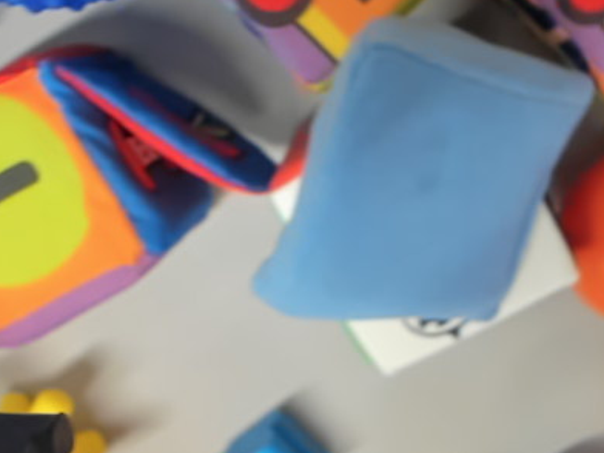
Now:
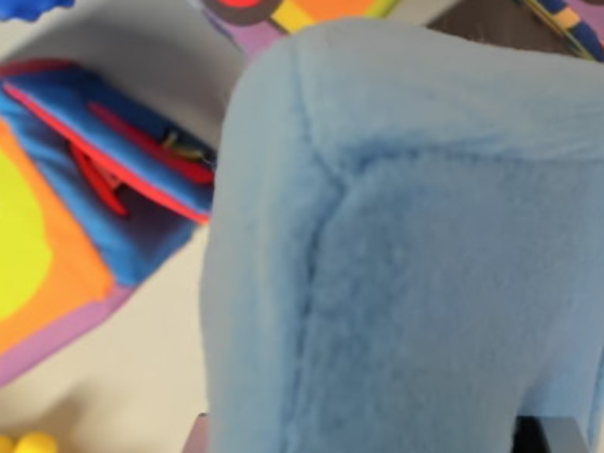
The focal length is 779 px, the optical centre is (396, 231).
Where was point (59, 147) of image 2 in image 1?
[100, 125]
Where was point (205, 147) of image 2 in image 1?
[229, 128]
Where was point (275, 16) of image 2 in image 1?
[301, 20]
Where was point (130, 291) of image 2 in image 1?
[156, 259]
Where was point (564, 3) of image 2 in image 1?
[556, 22]
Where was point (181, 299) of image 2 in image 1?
[193, 272]
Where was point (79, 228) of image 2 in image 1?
[115, 200]
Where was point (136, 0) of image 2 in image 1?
out of view
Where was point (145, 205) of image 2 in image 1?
[171, 183]
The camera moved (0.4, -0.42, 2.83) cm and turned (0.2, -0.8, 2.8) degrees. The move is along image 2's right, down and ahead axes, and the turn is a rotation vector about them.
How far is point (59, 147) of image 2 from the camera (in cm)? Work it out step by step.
Same point in image 1: (100, 125)
Lens distortion: small
Corrected for the turn = (100, 125) rotated by (-0.2, 0.8, -2.8) degrees = (108, 143)
Disparity in x = 108 - 59 = 49 px
Pixels from centre = 108 - 396 = -288 px
Depth = (focal length * move right - pixels from centre * move ahead) / disparity = (779 * 0.4 - (-288) * 2.83) / 49 = (311.6 - (-815.04)) / 49 = 1126.64 / 49 = 23.0 cm
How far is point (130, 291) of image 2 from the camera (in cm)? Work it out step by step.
Same point in image 1: (156, 259)
Lens distortion: small
Corrected for the turn = (156, 259) rotated by (-0.2, 0.8, -2.8) degrees = (170, 273)
Disparity in x = 170 - 130 = 40 px
Pixels from centre = 170 - 396 = -226 px
Depth = (focal length * move right - pixels from centre * move ahead) / disparity = (779 * 0.4 - (-226) * 2.83) / 40 = (311.6 - (-639.58)) / 40 = 951.18 / 40 = 23.8 cm
